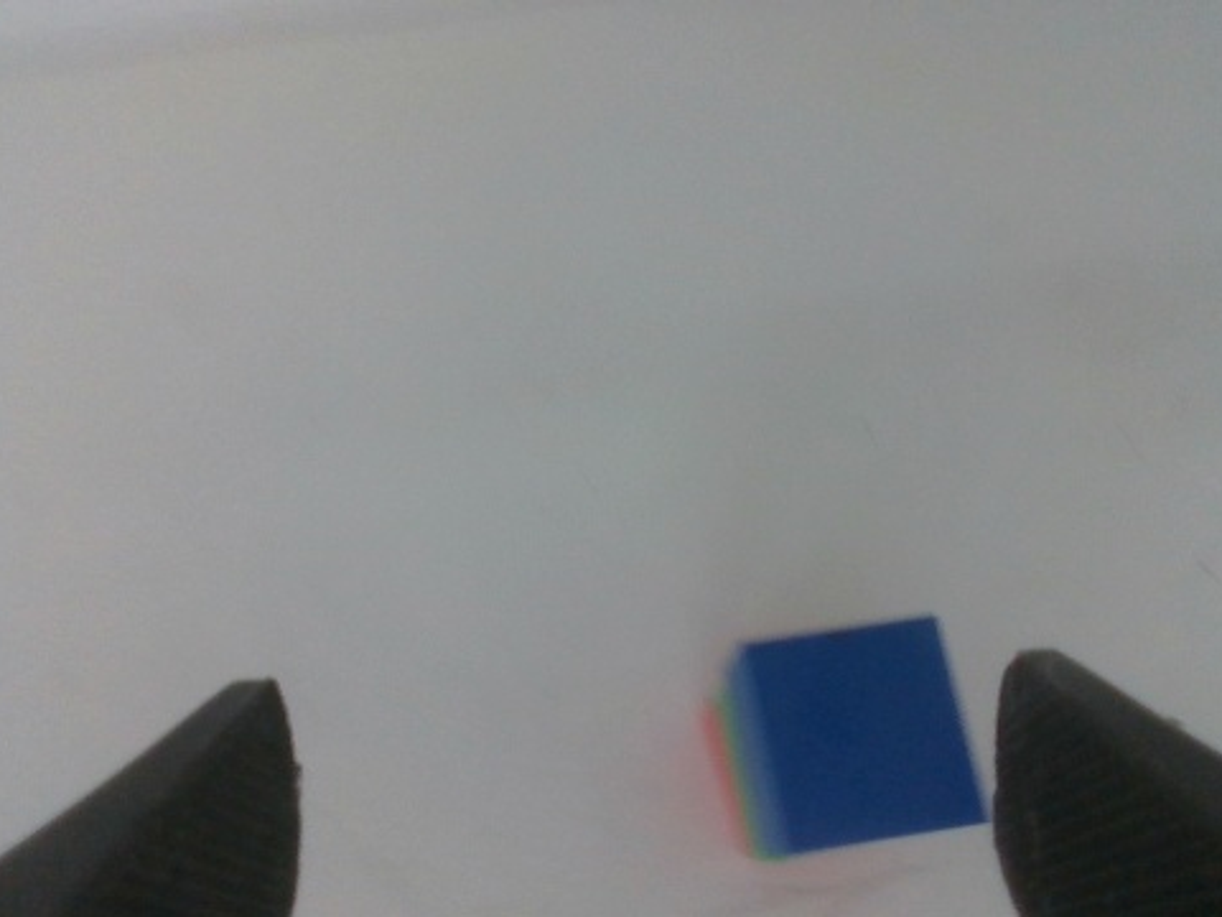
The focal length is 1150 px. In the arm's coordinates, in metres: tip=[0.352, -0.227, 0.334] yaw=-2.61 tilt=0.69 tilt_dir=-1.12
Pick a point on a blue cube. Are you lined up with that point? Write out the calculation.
Blue cube: at (841, 739)
Where the gripper would land, going straight down: (596, 818)
Error right in the image ≈ 0.054 m
Error up in the image ≈ 0.012 m
Image right, in the arm's axes = (cos(yaw), sin(yaw)) = (cos(-2.61), sin(-2.61)) = (-0.862, -0.507)
Image up, in the arm's axes = (-sin(yaw), cos(yaw)) = (0.507, -0.862)
Move = error right × image right + error up × image up = 0.054 × (-0.862, -0.507) + 0.012 × (0.507, -0.862) = (-0.040, -0.038) m
Goal = tip + move = (0.352, -0.227) + (-0.040, -0.038) = (0.312, -0.265) m
Length of the move = √((-0.040)² + (-0.038)²) = 0.055 m
Lined up (within 0.02 m)? 0.055 ≥ 0.02, so no
